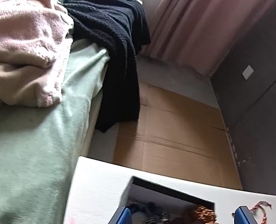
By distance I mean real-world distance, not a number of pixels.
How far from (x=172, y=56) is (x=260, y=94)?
770 mm

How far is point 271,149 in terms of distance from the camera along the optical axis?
29.60 inches

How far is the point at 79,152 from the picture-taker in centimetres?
33.1

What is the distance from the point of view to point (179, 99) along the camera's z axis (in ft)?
4.114

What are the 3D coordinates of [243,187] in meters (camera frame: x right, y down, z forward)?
(0.558, 0.387, 0.837)

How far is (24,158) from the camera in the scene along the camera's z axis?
0.223 m

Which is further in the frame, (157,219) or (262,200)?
(262,200)

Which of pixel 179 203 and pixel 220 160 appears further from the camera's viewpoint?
pixel 220 160

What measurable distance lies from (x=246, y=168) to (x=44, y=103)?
0.992m

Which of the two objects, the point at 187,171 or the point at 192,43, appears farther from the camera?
the point at 192,43

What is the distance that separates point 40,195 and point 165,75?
1.330 m

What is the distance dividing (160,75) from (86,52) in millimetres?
1005

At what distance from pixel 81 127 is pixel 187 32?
4.206 ft

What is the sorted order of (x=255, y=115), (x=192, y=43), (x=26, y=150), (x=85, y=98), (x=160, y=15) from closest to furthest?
(x=26, y=150)
(x=85, y=98)
(x=255, y=115)
(x=160, y=15)
(x=192, y=43)

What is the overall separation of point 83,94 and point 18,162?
0.599 ft

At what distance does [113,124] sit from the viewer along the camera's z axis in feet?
3.002

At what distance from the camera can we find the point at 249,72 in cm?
111.3

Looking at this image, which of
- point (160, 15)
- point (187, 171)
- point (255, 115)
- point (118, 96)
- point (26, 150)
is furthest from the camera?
point (160, 15)

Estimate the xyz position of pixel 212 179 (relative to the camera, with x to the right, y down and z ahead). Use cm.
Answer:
(36.4, 32.8, 83.8)

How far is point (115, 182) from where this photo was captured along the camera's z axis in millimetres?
237

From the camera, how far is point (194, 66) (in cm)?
153.8

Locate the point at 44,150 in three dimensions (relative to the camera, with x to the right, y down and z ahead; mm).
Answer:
(-135, 45, 244)

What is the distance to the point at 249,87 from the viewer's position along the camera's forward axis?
1078 millimetres
